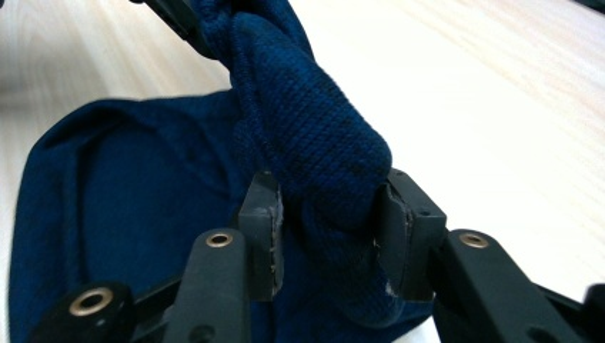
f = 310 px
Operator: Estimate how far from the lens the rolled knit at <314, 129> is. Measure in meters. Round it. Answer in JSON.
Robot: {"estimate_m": 0.08}
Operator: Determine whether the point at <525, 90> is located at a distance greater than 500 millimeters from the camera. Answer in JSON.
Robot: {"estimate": false}
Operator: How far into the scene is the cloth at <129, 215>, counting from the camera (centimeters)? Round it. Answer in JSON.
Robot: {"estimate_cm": 20}
